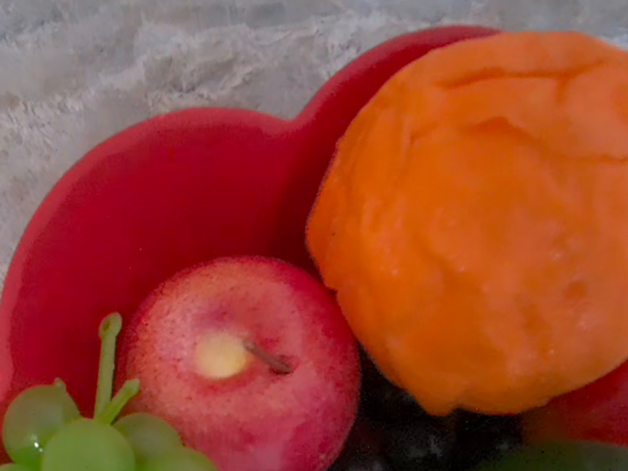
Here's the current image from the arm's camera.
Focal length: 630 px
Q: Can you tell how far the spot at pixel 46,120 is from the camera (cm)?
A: 18.5 cm
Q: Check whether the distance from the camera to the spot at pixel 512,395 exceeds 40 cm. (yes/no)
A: no
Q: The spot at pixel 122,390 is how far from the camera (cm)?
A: 13.9 cm
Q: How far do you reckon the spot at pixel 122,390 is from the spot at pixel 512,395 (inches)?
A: 3.2 in
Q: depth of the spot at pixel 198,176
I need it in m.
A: 0.159 m
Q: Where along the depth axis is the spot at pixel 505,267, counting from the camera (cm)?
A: 13.7 cm
